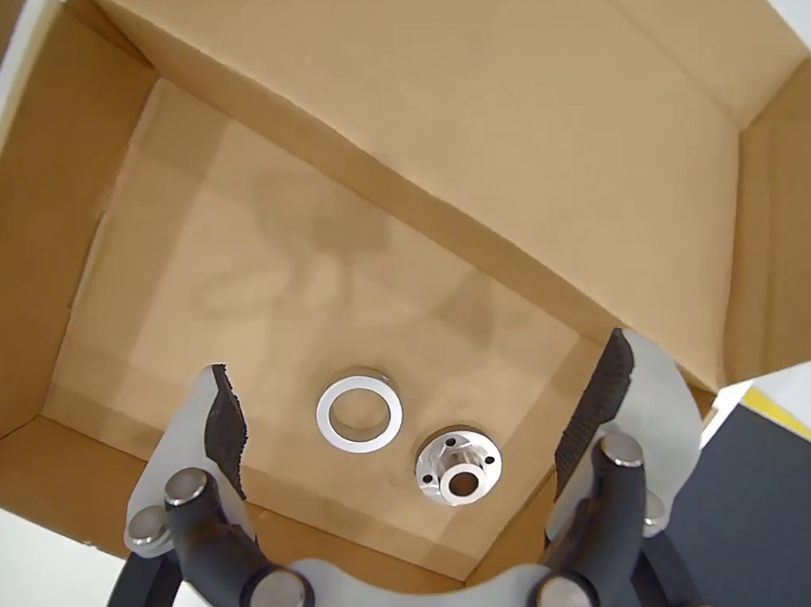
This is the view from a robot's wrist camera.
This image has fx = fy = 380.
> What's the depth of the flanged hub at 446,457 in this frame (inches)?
about 9.4 inches
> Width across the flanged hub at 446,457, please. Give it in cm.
about 5.5 centimeters
